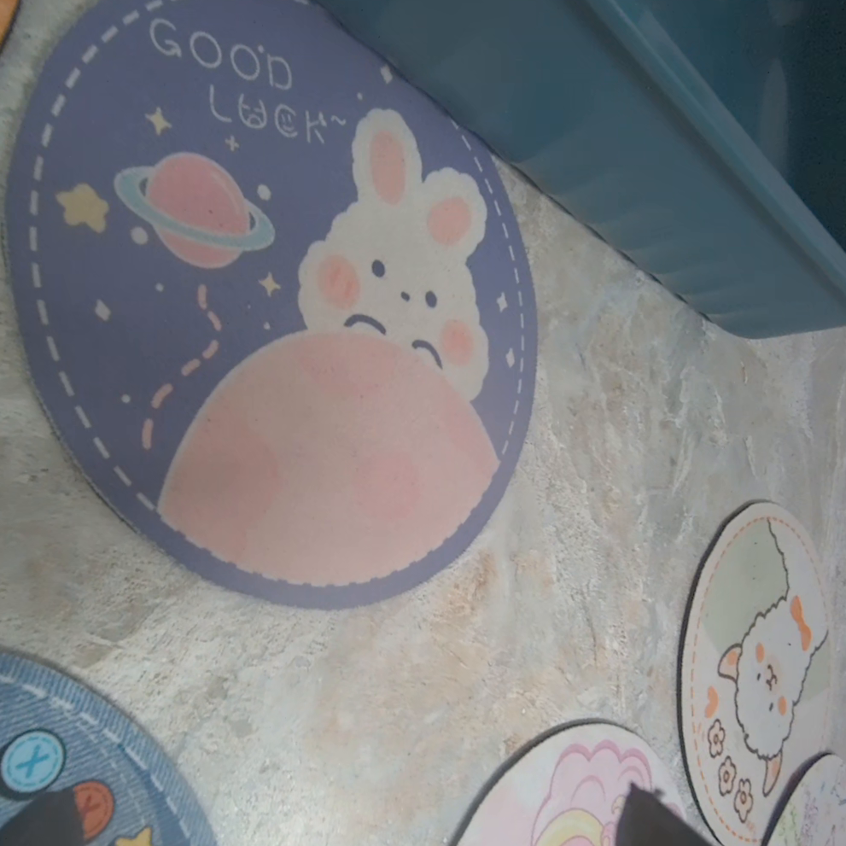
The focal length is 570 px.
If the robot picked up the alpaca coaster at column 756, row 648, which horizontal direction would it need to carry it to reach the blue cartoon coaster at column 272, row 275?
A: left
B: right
A
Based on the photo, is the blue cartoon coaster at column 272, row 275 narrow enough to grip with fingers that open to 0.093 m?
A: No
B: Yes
A
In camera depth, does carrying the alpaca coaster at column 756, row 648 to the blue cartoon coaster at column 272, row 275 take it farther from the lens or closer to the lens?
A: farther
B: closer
B
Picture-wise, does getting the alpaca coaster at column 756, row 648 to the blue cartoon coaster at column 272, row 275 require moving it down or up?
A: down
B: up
B
